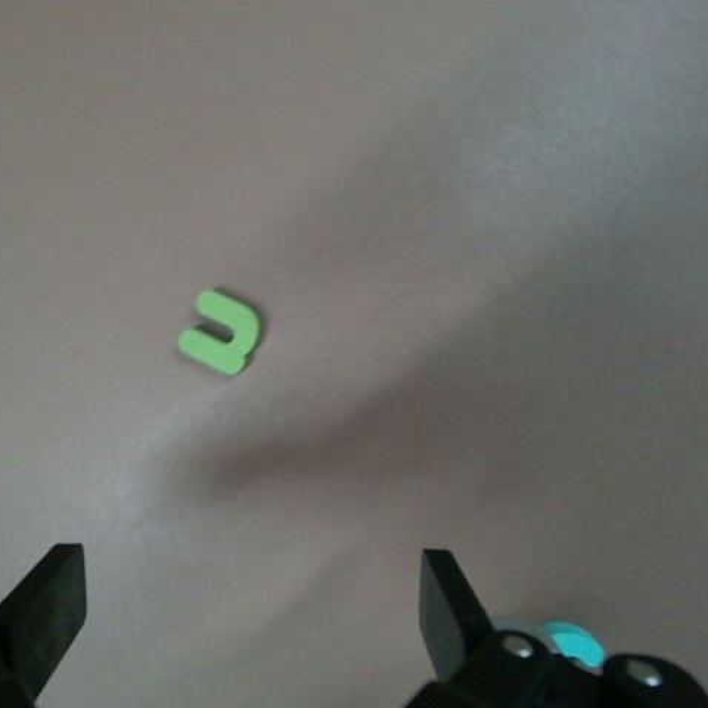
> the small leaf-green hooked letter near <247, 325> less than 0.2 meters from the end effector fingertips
yep
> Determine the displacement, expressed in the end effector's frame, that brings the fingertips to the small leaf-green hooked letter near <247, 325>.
left 0.004 meters / up 0.071 meters / forward 0.041 meters
